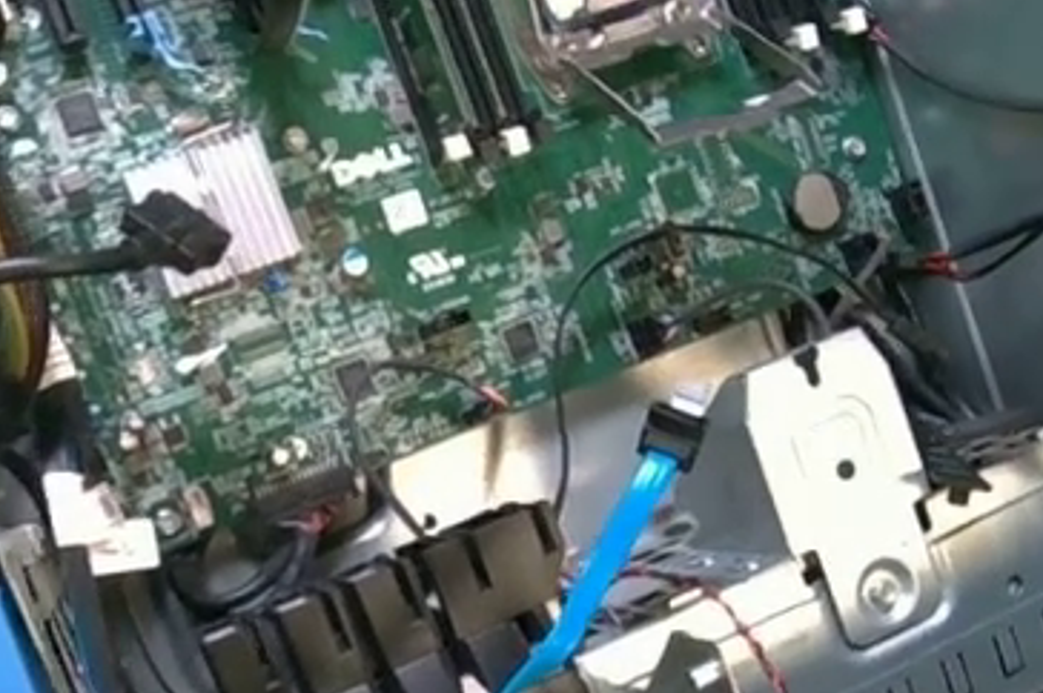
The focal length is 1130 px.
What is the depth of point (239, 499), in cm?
36.3
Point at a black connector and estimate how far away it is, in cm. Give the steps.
Position in the image: (173, 236)
Edges: (124, 213), (219, 261)
Span in pixels = √((219 − 124)² + (261 − 213)²) = 106 px
True span ≈ 2.7 cm
Distance = focal length × true span / span in pixels = 1130 × 2.7 / 106 = 28.8 cm
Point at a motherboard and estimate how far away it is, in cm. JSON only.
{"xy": [451, 44], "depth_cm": 36.0}
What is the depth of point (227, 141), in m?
0.352
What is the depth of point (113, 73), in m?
0.353
